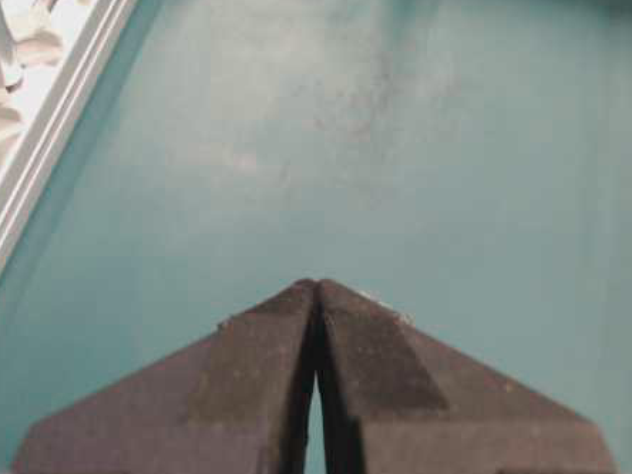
Input: Determine whether the surface at (147, 386) is positioned farther from the camera than the surface at (523, 4).
[a] No
[b] Yes
Output: a
Input: Determine whether the surface at (403, 342) is positioned farther from the camera than the surface at (510, 135).
[a] No
[b] Yes
Output: a
Input: Determine whether the surface at (311, 239) is positioned farther from the camera than the surface at (392, 350).
[a] No
[b] Yes
Output: b
Input: I'd like to know the distance between the surface at (511, 369) and the surface at (523, 4).
[a] 4.2cm
[b] 15.0cm
[c] 7.9cm
[d] 28.4cm
Output: b
Input: What's the depth to the surface at (511, 369)?
[a] 110.6cm
[b] 26.7cm
[c] 224.9cm
[d] 54.4cm
Output: b
